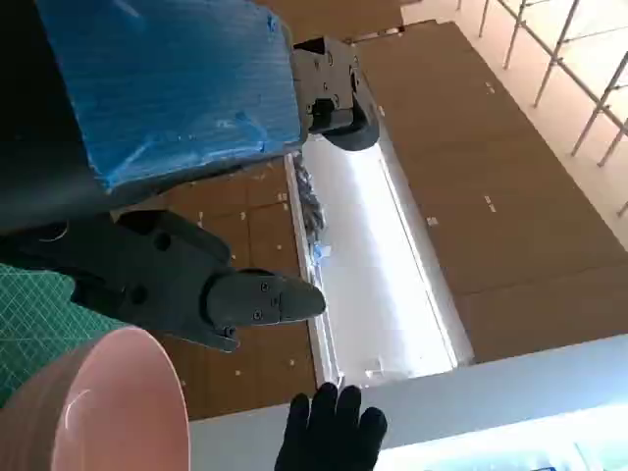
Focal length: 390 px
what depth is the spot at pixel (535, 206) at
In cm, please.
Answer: Roughly 206 cm.
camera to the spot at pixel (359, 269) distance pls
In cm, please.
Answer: Roughly 235 cm.
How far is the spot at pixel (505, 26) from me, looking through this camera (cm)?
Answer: Roughly 355 cm.
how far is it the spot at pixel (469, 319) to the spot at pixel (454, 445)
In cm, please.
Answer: Roughly 97 cm.
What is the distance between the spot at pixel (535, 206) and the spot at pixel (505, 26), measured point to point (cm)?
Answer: Roughly 241 cm.
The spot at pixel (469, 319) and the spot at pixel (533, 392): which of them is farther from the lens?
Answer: The spot at pixel (469, 319).
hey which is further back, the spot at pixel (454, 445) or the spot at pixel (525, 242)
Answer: The spot at pixel (525, 242).
